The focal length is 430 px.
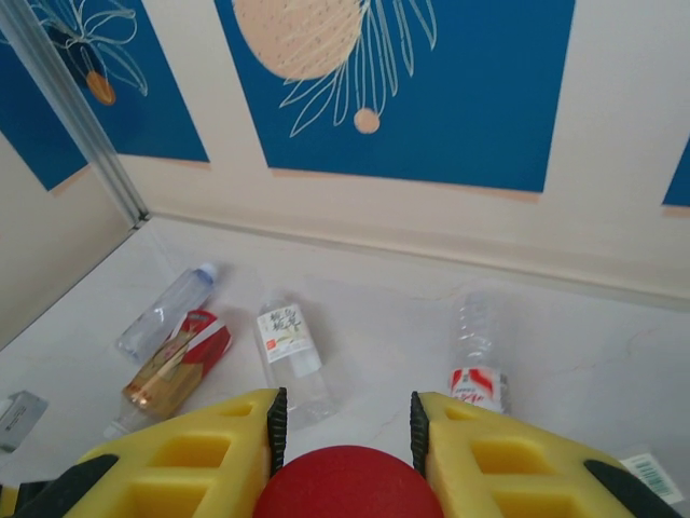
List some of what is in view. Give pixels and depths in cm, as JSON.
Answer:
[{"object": "red-capped bottle", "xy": [347, 487], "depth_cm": 6.7}]

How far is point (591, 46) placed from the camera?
0.402 m

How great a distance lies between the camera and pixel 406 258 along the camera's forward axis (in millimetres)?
666

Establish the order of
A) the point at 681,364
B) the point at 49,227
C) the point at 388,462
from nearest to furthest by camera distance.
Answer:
the point at 388,462
the point at 681,364
the point at 49,227

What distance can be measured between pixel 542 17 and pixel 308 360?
0.439m

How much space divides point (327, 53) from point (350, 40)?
0.037 meters

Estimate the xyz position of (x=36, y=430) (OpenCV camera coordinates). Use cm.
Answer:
(-40.3, 22.4, 55.1)

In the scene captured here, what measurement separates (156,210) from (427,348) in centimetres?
67.9

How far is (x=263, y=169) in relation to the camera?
70.2 cm

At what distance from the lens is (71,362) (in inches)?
24.65

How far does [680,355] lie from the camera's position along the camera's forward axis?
18.69 inches

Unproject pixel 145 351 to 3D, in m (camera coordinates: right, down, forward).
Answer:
(-0.272, 0.127, 0.580)

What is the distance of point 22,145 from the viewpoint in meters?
0.722

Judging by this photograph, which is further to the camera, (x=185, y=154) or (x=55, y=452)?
(x=185, y=154)

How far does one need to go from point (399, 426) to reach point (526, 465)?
1.415 ft

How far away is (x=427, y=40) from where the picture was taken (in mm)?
460

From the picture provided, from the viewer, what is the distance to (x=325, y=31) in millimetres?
500

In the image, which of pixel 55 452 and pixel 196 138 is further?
pixel 196 138
